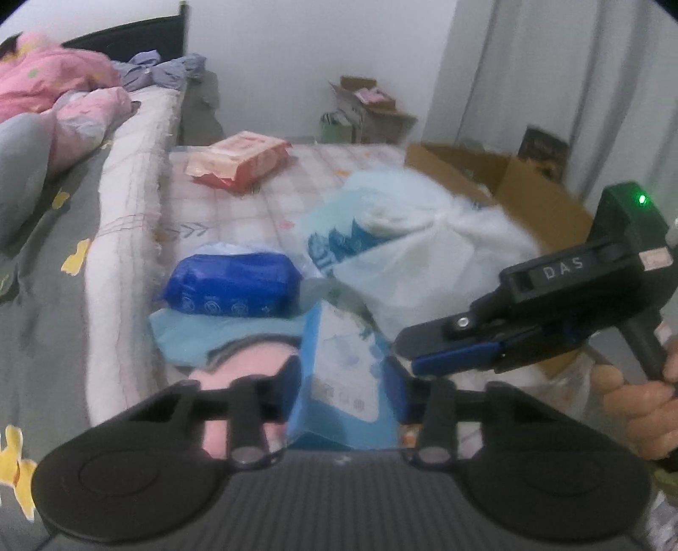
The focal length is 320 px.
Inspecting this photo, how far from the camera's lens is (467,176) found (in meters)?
0.55

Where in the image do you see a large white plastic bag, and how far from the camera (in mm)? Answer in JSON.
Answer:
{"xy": [415, 250], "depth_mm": 258}

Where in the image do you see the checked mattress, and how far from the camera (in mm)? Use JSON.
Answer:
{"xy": [237, 211], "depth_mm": 433}

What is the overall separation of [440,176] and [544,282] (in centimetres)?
34.5

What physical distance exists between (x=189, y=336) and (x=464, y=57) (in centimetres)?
189.0

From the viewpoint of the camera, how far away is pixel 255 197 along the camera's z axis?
1.541ft

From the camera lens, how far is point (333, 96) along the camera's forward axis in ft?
5.96

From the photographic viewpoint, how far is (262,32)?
4.399ft

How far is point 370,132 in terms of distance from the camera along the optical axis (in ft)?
5.70

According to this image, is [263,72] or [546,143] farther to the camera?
[263,72]

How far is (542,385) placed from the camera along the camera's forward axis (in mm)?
300

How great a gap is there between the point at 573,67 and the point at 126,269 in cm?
180.4

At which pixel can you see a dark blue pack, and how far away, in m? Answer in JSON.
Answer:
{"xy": [231, 284], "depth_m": 0.260}

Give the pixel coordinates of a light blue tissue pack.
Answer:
[345,383]

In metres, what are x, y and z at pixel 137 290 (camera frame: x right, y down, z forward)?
(-0.189, 0.002, 0.244)

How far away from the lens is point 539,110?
1209 mm

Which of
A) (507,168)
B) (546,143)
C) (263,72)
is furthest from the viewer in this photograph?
(263,72)

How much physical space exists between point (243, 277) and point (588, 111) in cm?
162.8

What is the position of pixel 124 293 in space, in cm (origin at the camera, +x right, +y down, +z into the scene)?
(-19.3, 0.3, 22.9)

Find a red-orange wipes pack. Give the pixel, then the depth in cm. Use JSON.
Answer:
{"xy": [237, 163], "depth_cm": 44.2}

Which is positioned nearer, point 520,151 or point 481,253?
point 481,253

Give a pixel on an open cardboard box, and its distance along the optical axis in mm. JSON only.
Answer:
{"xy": [521, 186], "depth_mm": 559}

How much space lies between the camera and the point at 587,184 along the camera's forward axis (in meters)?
1.11
